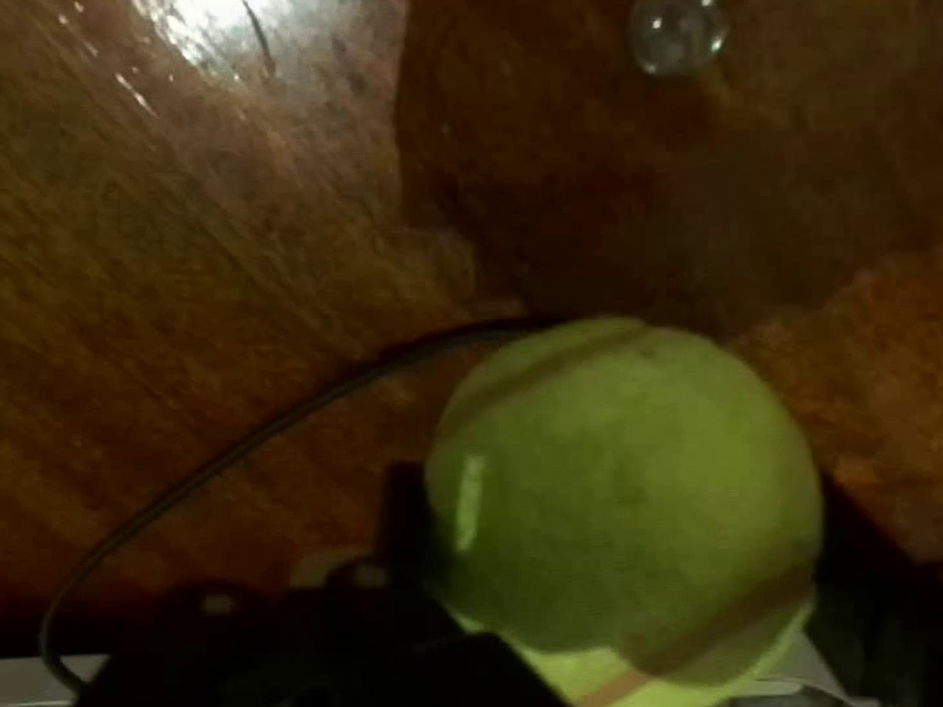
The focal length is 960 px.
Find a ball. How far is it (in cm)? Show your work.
Pixel: (626, 467)
Opposite edges: (458, 384), (794, 638)
Size in pixels = √((794 - 458)² + (638 - 384)²) = 421 px
Real size ≈ 6.1 cm
Distance = focal length · real size / size in pixels = 960 · 6.1 / 421 = 13.9 cm
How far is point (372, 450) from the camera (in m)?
0.250
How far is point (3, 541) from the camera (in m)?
0.273
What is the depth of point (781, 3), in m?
0.181
